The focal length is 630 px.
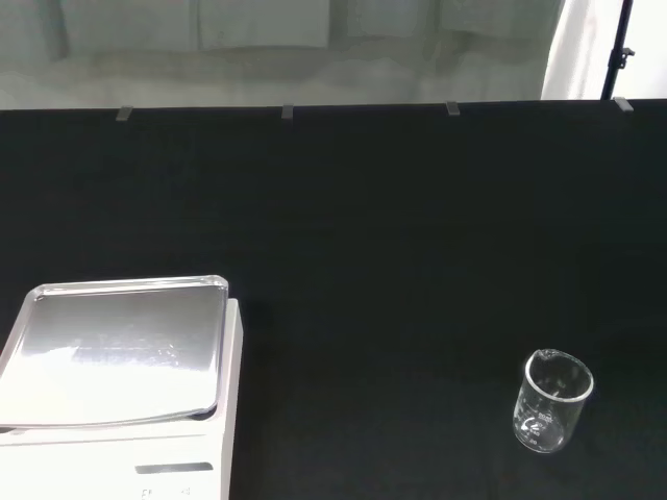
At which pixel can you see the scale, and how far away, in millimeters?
(119, 384), 527 millimeters

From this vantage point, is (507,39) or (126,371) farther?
(507,39)

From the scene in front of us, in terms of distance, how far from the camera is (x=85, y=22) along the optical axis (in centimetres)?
118.0

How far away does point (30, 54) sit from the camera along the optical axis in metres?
1.218

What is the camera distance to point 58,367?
21.28 inches

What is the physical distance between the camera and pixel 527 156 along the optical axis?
93.3 cm

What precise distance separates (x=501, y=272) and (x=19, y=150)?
2.335ft

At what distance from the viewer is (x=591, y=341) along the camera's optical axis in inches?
25.95

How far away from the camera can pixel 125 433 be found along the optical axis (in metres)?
0.514

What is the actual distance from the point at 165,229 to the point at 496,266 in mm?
409

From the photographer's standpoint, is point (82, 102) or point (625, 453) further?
point (82, 102)

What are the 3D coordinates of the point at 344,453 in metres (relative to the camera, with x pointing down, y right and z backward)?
(0.178, 0.007, -0.559)

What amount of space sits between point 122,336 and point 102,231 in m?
0.274

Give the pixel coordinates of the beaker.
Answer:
(553, 402)

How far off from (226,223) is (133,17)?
1.935 feet

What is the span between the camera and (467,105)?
1056mm

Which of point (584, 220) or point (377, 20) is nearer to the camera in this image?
point (584, 220)

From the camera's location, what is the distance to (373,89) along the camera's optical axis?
52.67 inches

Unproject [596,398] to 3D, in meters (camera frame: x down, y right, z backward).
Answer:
(0.139, 0.244, -0.604)
